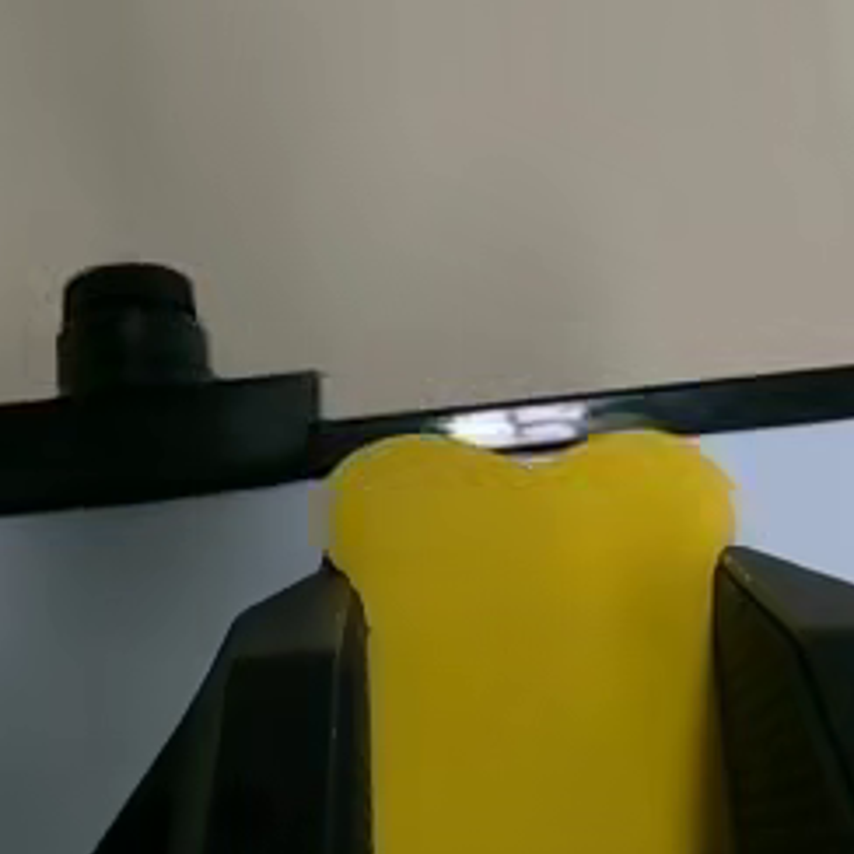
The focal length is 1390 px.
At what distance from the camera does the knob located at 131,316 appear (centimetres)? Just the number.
11.4
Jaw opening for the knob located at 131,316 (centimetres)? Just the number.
1.1
